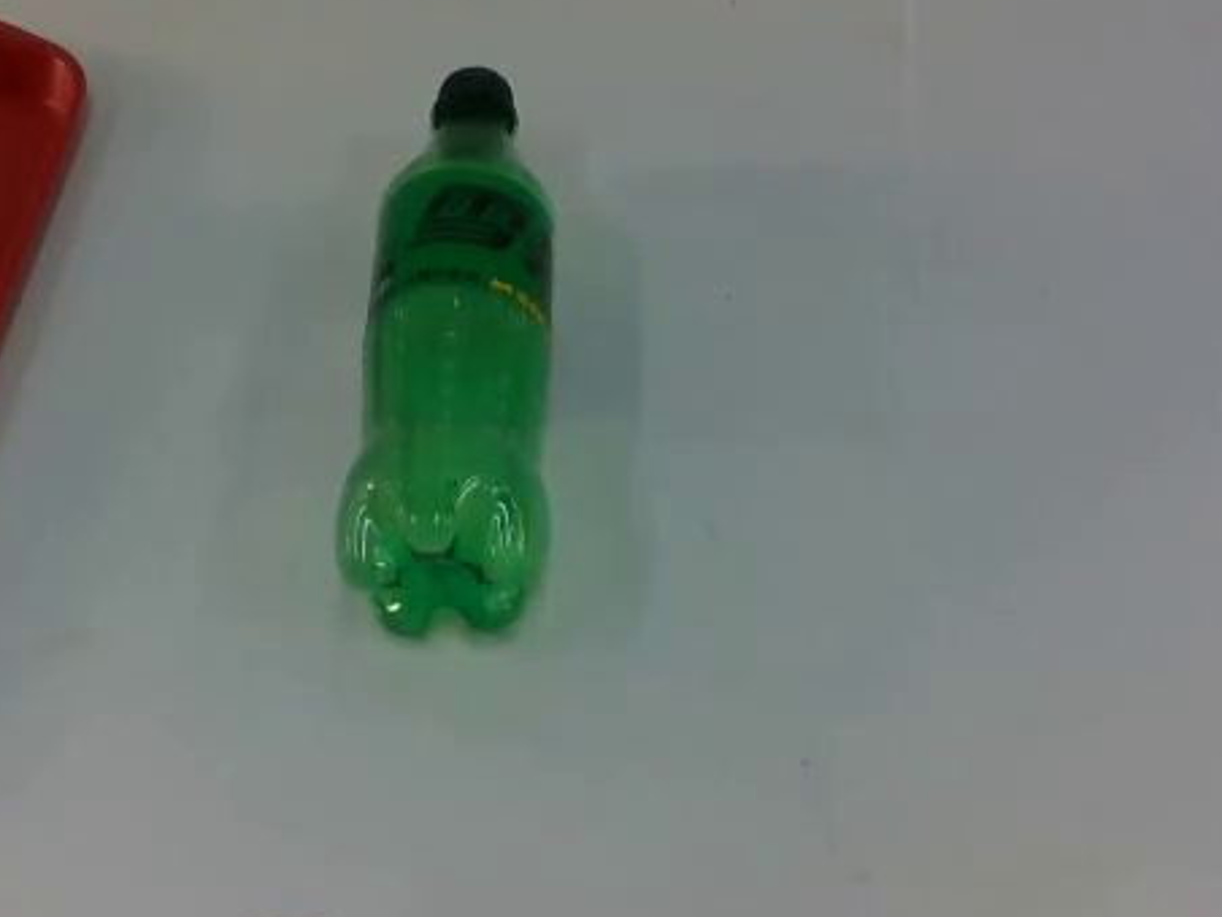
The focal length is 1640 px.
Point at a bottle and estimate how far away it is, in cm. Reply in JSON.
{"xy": [444, 512], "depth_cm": 45.4}
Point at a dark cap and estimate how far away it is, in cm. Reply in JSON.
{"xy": [474, 93], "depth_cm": 59.1}
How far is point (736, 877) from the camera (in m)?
0.431
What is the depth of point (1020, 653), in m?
0.473
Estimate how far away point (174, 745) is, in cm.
46.9
